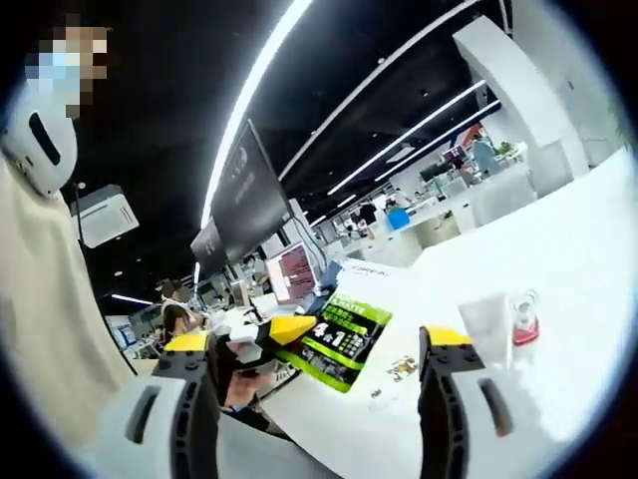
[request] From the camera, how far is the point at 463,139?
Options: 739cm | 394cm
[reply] 394cm
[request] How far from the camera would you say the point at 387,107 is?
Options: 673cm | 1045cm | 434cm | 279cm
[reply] 279cm
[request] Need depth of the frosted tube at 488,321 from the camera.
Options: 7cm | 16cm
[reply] 16cm
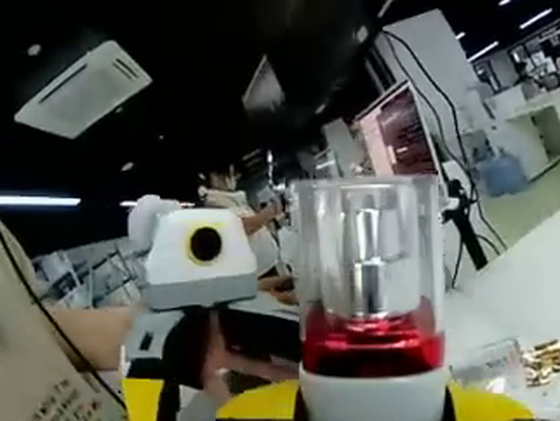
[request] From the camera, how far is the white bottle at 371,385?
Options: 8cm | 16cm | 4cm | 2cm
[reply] 8cm
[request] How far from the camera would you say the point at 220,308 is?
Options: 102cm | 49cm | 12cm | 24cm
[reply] 24cm
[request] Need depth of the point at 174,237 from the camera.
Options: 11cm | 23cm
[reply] 23cm
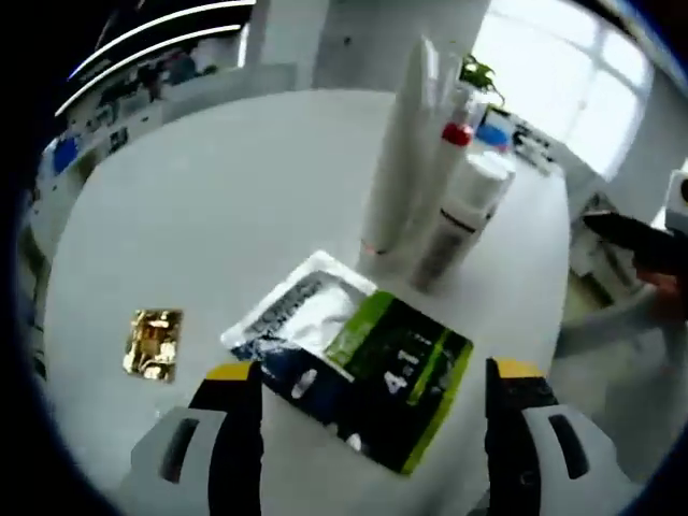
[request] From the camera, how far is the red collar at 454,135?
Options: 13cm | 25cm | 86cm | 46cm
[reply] 13cm
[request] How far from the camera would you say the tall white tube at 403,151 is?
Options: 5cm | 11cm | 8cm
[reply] 11cm
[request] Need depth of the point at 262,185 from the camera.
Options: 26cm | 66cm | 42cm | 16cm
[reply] 26cm
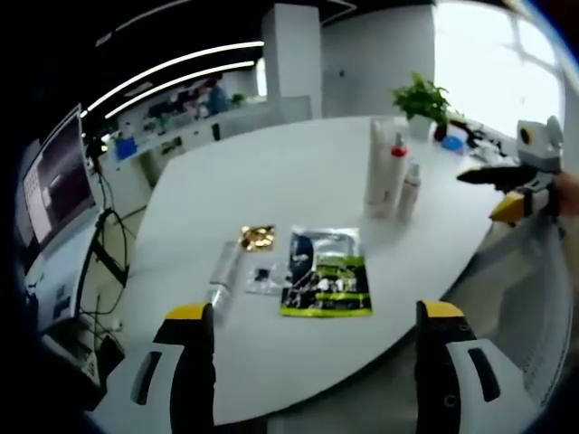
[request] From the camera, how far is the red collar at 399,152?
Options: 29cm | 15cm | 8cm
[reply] 29cm
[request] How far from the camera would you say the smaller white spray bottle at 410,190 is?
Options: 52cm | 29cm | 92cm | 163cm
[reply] 29cm
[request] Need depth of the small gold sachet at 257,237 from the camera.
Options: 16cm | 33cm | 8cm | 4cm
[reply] 33cm
